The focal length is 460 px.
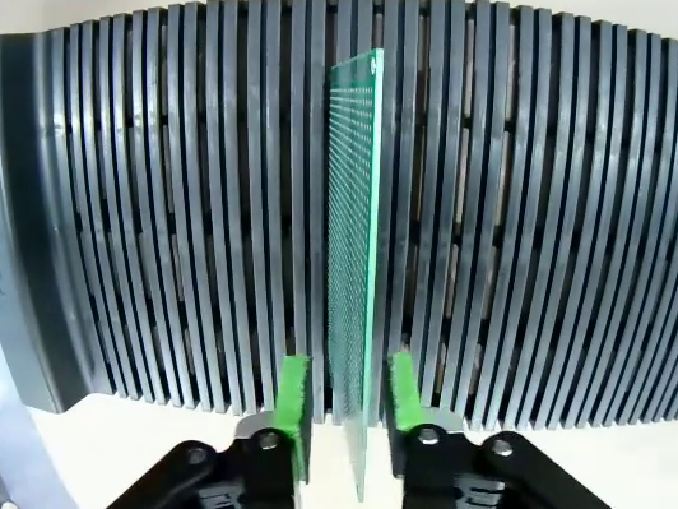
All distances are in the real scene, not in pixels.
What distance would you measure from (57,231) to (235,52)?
0.362ft

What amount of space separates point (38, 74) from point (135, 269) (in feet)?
0.31

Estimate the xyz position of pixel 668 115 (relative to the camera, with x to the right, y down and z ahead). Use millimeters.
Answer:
(126, -54, 140)

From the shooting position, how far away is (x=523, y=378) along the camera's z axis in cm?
18.5

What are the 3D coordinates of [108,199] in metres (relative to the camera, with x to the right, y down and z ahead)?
(-0.093, -0.022, 0.171)

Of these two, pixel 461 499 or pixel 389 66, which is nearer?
pixel 461 499

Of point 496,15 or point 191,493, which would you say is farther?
point 496,15

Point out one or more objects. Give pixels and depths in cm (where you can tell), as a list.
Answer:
- PCB (354, 237)
- black slotted rack (556, 199): 15.7 cm

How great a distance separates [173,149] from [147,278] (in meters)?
0.06

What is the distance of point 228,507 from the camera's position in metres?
0.10

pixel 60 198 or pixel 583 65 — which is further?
pixel 60 198

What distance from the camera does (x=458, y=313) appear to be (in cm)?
17.7

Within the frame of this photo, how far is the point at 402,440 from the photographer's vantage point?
0.353 ft

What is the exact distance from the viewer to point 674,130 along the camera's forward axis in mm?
143

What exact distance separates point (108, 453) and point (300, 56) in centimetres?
26.4

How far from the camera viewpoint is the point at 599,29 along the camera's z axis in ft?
0.44

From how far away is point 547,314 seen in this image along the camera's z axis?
17.3 cm

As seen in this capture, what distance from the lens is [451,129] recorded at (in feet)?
0.50
